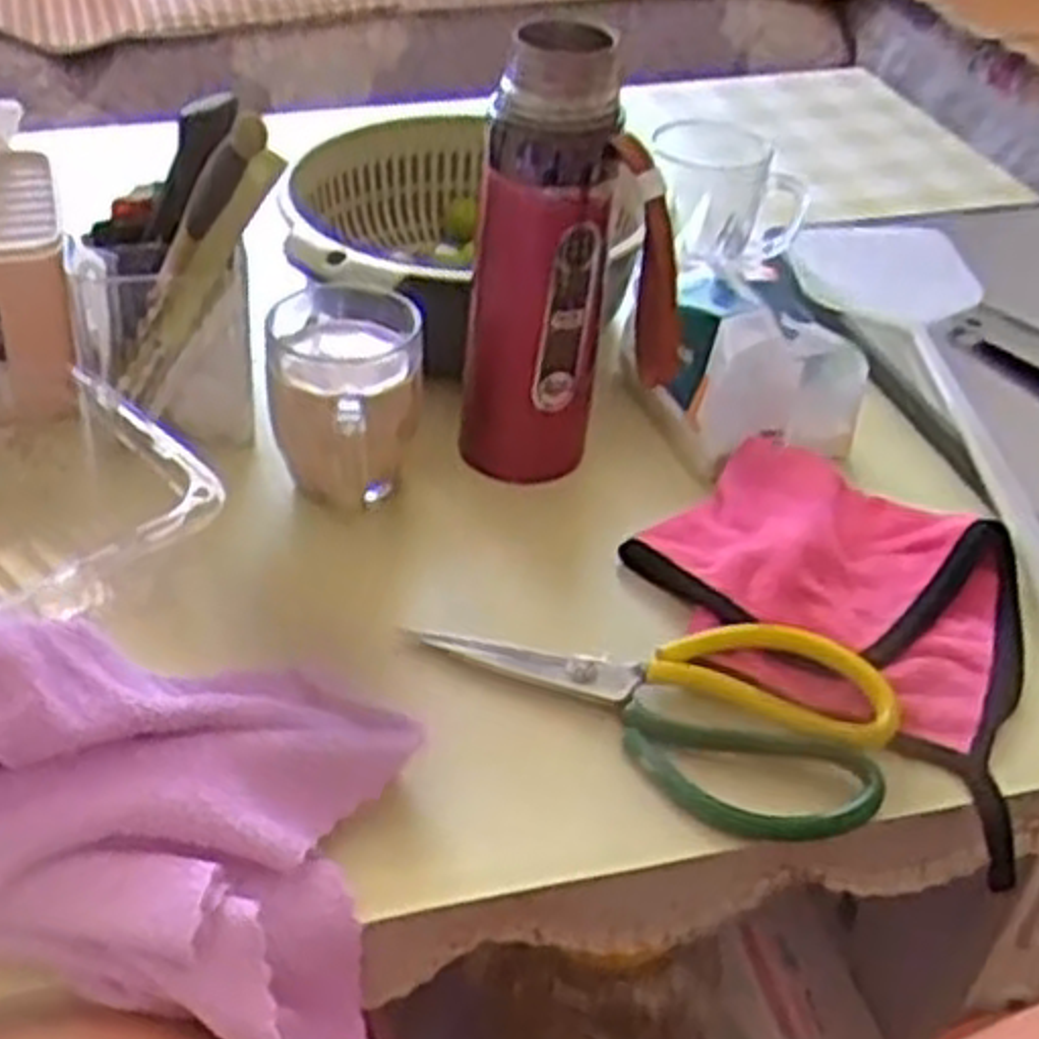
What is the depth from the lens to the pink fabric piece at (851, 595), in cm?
60.3
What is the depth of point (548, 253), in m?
0.619
